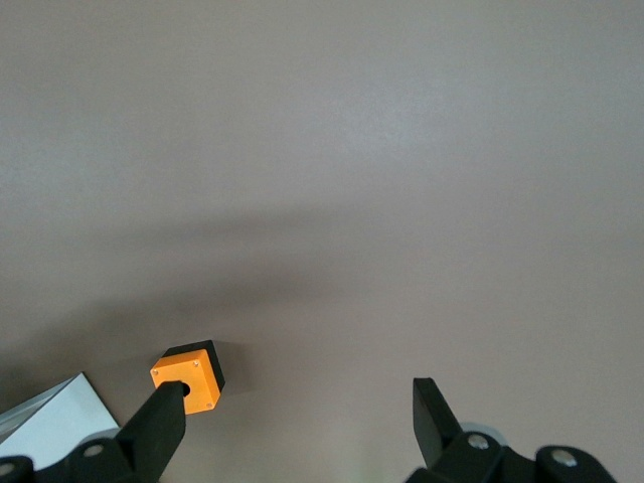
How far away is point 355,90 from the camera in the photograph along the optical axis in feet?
1.699

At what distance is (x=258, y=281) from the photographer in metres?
0.572

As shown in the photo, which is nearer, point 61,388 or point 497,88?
point 497,88

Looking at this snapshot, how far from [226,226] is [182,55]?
0.767 feet

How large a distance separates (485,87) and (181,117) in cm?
41.1

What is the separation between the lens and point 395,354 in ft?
1.954

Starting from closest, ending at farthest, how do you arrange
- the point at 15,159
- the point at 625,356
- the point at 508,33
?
1. the point at 508,33
2. the point at 15,159
3. the point at 625,356

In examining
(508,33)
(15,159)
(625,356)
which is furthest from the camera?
(625,356)

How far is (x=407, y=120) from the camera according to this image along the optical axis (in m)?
0.526

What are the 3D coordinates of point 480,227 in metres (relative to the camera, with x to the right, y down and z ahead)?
(0.223, -0.022, 0.555)

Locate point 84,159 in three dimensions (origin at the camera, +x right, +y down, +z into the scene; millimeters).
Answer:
(-335, -116, 538)

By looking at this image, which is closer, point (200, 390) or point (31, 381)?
point (200, 390)

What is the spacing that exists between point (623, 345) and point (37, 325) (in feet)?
2.938

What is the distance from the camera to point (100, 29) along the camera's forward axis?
503 millimetres

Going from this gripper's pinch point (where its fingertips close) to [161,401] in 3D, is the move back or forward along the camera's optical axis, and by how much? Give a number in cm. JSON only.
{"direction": "back", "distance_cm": 2.7}

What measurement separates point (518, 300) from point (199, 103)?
536 mm

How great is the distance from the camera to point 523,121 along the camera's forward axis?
20.66 inches

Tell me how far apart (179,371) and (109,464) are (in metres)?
0.473

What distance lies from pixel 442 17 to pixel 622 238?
15.86 inches

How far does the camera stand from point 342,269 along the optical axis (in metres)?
0.568

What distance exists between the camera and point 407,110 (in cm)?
52.3

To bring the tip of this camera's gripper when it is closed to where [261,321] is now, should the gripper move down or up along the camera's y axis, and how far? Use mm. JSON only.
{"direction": "down", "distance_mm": 58}

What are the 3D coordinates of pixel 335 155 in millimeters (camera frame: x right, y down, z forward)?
(15, -120, 536)

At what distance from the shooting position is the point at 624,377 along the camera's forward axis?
23.71 inches

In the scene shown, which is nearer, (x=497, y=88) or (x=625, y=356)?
(x=497, y=88)

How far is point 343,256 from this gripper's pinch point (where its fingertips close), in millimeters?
404

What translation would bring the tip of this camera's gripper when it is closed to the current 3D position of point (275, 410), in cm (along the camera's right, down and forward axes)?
(-6.7, 20.5, 45.2)
